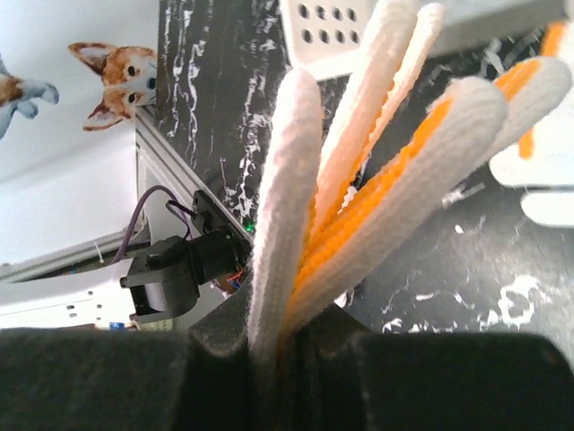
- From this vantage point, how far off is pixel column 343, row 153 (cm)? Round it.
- Looks like 8 centimeters.
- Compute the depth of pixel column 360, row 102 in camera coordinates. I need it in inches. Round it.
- About 3 inches.
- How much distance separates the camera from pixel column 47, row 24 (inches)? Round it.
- Its depth is about 19 inches.
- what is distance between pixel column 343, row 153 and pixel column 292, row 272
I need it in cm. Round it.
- They're about 3 centimeters apart.
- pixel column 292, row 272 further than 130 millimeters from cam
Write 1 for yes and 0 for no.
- 0
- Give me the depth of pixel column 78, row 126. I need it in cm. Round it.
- Looks like 59 centimeters.
